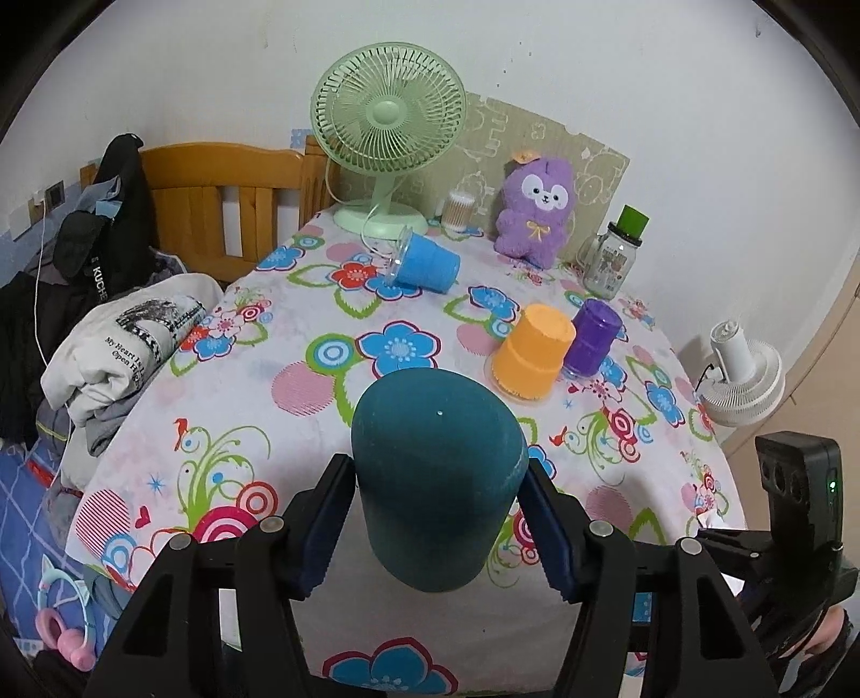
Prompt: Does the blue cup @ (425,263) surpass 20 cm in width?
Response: Nope.

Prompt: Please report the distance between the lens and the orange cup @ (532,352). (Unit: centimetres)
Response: 28.3 cm.

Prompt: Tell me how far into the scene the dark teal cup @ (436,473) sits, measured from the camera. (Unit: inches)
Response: 3.5 in.

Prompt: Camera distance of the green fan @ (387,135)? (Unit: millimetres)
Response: 356 mm.

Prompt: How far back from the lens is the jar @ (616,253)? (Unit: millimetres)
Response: 507 mm.

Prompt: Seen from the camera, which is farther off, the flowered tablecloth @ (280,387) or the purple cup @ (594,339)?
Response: The purple cup.

